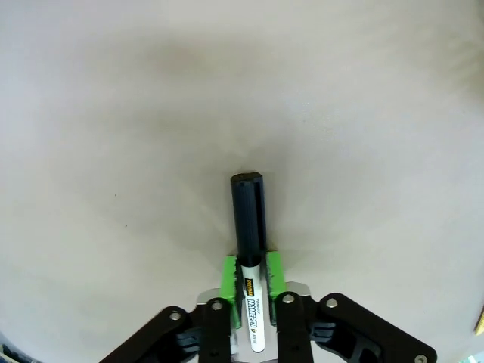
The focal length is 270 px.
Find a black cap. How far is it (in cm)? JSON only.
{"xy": [247, 185], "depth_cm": 12.7}
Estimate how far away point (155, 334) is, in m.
0.08
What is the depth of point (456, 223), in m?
0.15
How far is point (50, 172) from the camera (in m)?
0.13
